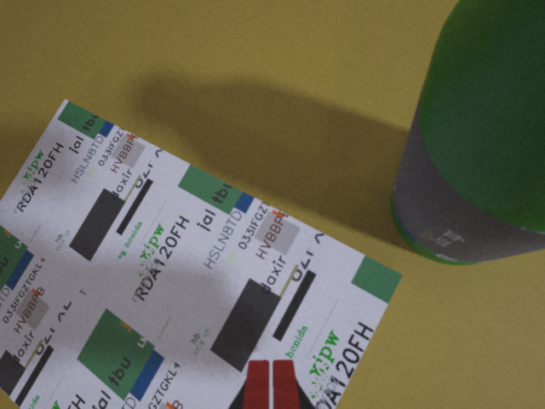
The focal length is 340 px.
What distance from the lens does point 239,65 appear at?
199 millimetres

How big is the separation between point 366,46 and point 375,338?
14.5cm

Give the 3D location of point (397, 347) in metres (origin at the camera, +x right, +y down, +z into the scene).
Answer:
(0.053, 0.060, 0.145)

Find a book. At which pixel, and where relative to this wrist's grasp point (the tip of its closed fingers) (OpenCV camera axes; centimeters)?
(165, 281), offset (-4.9, -2.2, 4.0)

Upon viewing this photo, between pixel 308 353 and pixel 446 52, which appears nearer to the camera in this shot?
pixel 446 52

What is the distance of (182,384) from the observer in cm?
14.6

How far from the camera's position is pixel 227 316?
14.8cm

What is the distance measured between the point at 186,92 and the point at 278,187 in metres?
0.08

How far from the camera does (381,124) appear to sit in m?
0.17

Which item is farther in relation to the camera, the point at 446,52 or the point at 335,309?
the point at 335,309

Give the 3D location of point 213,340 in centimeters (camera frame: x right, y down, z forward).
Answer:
(-2.5, 5.8, 14.7)

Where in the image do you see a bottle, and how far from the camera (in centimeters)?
(478, 139), 5.5 centimeters

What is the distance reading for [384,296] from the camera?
134 millimetres

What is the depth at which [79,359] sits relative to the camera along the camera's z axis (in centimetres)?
16.1

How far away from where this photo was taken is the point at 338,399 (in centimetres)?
13.0

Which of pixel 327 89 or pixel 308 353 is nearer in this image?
pixel 308 353

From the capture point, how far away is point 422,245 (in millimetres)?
133

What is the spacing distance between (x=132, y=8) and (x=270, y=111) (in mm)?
131

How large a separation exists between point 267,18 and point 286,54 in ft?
0.10
